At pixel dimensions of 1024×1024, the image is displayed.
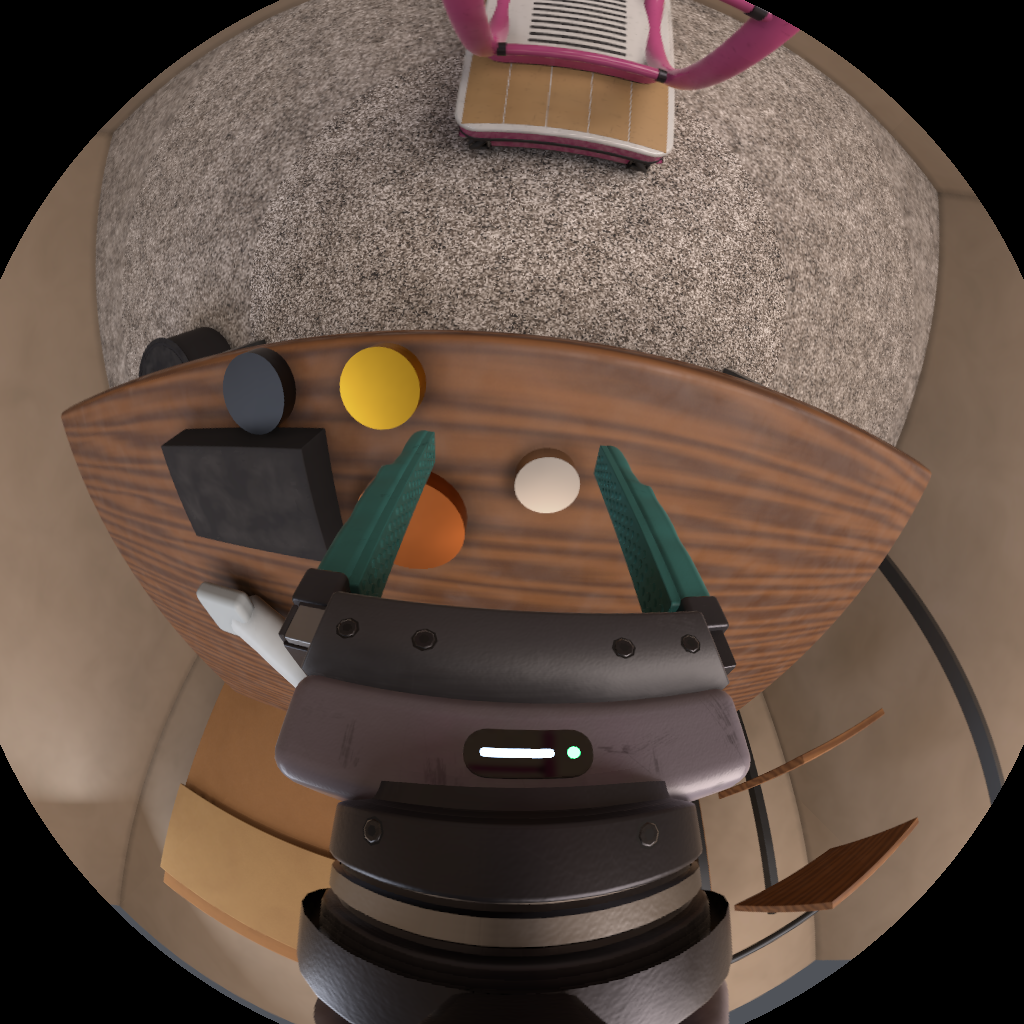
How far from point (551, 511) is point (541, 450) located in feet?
0.18

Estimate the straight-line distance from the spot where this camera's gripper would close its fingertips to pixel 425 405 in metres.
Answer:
0.14

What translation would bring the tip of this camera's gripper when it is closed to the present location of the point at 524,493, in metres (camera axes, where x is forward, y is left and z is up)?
(0.126, -0.008, -0.014)

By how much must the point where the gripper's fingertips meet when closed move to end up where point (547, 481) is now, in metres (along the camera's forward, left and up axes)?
(0.119, -0.028, -0.004)

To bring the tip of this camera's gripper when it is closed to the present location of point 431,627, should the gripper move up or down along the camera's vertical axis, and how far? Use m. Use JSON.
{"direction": "down", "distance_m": 0.051}

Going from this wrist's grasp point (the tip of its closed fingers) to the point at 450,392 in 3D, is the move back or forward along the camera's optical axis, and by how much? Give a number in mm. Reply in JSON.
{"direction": "forward", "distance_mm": 92}

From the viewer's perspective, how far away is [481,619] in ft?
0.20

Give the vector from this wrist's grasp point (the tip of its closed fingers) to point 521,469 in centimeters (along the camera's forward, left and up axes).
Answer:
(11.2, -0.5, 0.5)

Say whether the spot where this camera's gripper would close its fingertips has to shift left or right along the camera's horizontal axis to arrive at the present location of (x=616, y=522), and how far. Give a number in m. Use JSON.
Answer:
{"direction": "right", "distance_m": 0.039}

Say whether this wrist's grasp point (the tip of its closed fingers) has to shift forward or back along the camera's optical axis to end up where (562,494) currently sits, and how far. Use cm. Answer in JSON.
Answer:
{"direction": "forward", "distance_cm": 12.6}

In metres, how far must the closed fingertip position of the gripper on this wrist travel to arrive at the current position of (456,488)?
0.15

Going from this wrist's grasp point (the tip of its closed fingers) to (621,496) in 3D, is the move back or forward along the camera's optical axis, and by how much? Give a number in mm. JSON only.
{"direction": "back", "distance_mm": 37}

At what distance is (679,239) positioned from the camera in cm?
65.1

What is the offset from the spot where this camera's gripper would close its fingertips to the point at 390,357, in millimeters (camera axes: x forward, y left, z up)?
(55, 92, 84)

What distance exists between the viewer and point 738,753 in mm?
38

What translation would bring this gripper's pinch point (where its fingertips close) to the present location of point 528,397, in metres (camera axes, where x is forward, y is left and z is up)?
(0.094, -0.011, 0.061)

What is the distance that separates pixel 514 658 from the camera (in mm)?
55

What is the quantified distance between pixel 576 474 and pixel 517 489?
5.2cm

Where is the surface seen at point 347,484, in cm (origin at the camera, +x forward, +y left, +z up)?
(30.9, 16.3, 2.7)

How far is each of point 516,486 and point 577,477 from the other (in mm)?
52
